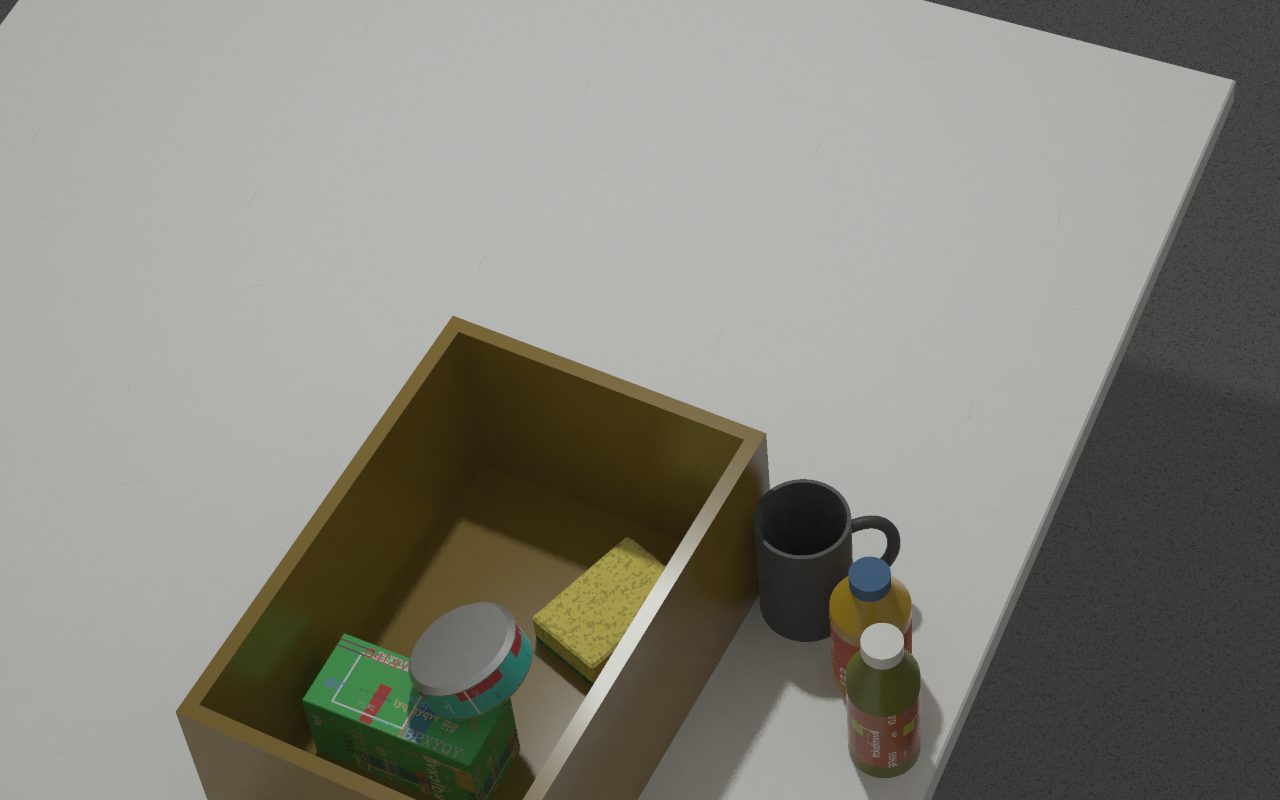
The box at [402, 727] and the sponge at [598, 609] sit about 0.2 m from each other.
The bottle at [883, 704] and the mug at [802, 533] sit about 0.2 m from each other.
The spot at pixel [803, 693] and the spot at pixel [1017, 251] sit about 0.5 m from each other.
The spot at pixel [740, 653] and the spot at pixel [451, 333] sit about 0.3 m from each other.
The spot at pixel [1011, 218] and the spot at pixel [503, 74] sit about 0.5 m from each other.
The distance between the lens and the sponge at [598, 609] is 2.3 m.
